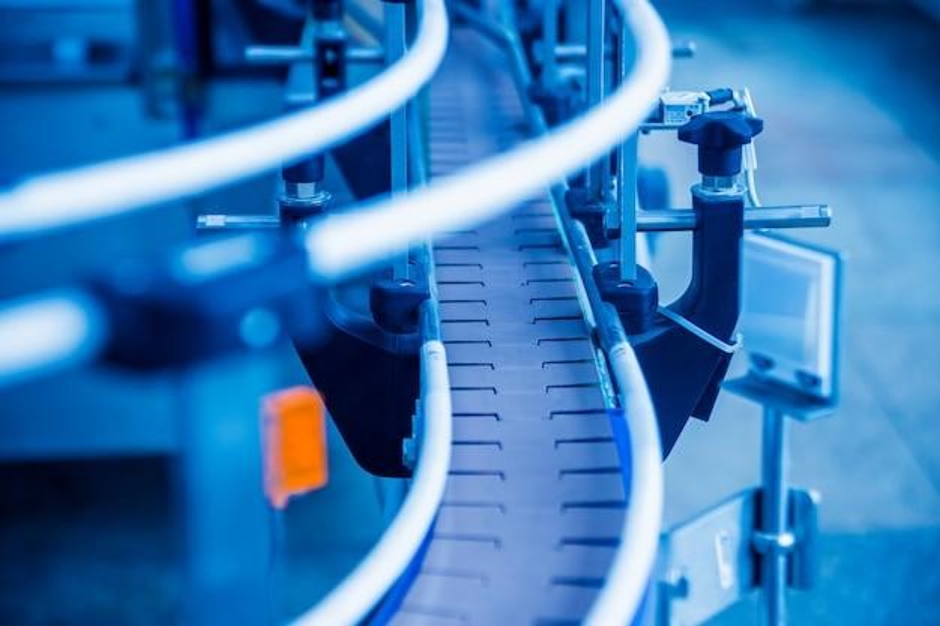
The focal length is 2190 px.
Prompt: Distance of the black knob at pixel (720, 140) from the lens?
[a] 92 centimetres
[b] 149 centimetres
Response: [b] 149 centimetres

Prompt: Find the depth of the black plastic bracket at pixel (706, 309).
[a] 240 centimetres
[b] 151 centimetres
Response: [b] 151 centimetres

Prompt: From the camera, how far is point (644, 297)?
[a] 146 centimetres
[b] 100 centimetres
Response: [a] 146 centimetres

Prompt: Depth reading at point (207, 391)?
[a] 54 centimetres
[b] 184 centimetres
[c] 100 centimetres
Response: [c] 100 centimetres

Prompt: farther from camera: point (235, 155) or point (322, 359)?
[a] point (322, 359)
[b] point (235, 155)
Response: [a] point (322, 359)

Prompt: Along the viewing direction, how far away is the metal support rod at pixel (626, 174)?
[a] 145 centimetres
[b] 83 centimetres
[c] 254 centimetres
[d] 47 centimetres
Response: [a] 145 centimetres

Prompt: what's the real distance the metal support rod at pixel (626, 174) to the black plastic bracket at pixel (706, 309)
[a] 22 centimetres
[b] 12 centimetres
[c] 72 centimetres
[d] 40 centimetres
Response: [b] 12 centimetres

